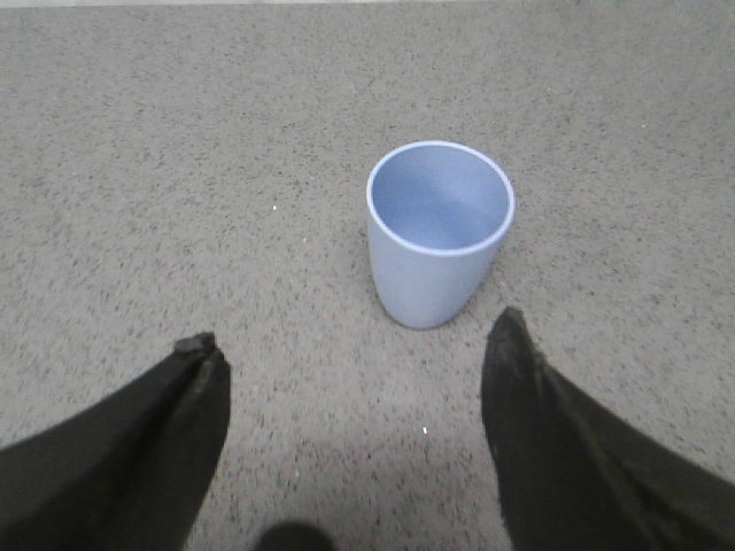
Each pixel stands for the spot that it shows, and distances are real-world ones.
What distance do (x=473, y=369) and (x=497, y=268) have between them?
0.082 m

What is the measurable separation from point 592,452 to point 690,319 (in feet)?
1.164

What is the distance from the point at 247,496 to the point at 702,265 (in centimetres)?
34.2

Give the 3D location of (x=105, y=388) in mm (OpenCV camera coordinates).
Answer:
(-159, 84, 343)

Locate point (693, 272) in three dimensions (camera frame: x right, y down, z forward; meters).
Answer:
(0.229, 0.016, 0.402)

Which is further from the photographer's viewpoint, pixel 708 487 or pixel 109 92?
pixel 109 92

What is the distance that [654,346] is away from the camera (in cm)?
36.7

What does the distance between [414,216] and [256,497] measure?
0.188 m

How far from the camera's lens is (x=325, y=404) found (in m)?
0.340

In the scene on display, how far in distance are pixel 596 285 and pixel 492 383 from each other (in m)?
0.313

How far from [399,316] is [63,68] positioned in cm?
39.8

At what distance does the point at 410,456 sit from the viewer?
0.323 metres

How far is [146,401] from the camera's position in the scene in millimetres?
83

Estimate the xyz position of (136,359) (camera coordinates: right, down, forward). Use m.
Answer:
(-0.145, 0.069, 0.354)

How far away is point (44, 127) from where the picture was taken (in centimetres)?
47.3

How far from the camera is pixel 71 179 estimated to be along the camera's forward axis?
1.446ft

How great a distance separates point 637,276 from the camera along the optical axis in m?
0.399

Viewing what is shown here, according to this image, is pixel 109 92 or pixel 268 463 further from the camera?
pixel 109 92

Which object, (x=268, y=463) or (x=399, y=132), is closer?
(x=268, y=463)

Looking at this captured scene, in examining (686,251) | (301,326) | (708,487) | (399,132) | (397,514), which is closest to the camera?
(708,487)

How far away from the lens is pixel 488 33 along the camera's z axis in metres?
0.567

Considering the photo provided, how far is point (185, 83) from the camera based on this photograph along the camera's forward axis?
512mm

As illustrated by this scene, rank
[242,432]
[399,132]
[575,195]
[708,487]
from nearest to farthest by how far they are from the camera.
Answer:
[708,487], [242,432], [575,195], [399,132]
